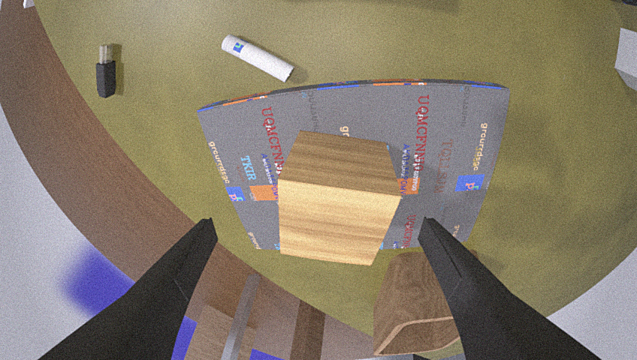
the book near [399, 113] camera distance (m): 0.115
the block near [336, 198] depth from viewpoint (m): 0.090
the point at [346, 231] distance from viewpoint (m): 0.101
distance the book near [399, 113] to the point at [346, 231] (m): 0.069
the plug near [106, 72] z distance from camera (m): 0.111
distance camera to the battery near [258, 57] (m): 0.108
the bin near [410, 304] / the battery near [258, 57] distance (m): 0.207
